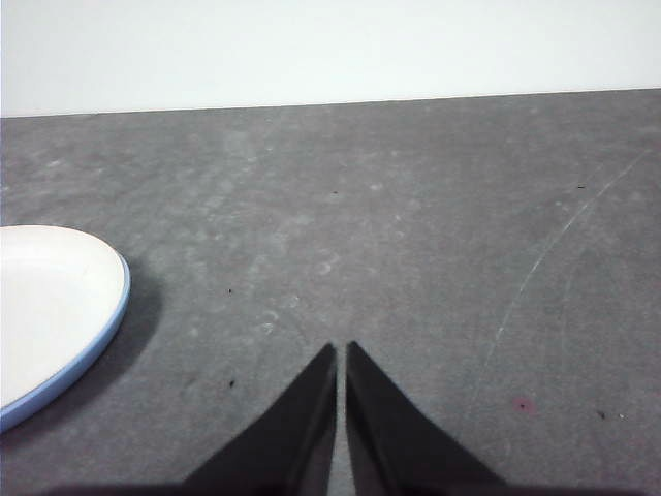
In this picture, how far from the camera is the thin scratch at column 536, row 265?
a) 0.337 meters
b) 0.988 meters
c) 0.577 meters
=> a
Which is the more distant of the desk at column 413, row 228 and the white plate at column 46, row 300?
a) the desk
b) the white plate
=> a
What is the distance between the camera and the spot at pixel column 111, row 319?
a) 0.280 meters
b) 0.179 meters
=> a
